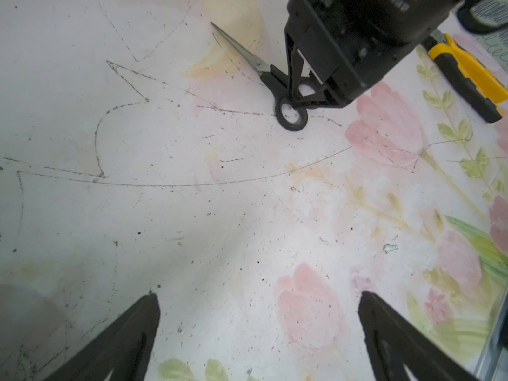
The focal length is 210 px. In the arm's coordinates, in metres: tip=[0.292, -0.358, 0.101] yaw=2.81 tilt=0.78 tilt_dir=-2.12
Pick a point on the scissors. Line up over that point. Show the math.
Scissors: pixel (274, 78)
Going straight down, the gripper lands at: (238, 282)
Offset right in the picture: about 0.032 m
Offset up in the picture: about 0.181 m
Picture right, in the arm's axes = (cos(yaw), sin(yaw)) = (cos(2.81), sin(2.81)) = (-0.946, 0.326)
Picture up, in the arm's axes = (-sin(yaw), cos(yaw)) = (-0.326, -0.946)
Move = offset right * picture right + offset up * picture up = 0.032 * (-0.946, 0.326) + 0.181 * (-0.326, -0.946) = (-0.089, -0.161) m
Target = tip + move = (0.292, -0.358) + (-0.089, -0.161) = (0.203, -0.519) m
Length of the move = sqrt((-0.089)^2 + (-0.161)^2) = 0.184 m
Lined up already (within 0.02 m)? 0.184 >= 0.02, so no
